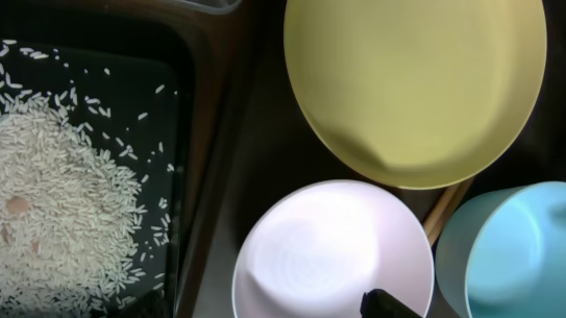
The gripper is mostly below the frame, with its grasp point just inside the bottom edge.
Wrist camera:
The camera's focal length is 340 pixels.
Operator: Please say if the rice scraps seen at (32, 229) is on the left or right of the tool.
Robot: Easy: left.
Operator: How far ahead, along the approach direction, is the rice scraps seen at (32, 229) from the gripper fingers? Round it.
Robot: Close to 10 cm.
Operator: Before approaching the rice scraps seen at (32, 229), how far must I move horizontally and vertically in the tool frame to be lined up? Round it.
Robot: You'd move 14 cm to the left and 4 cm down.
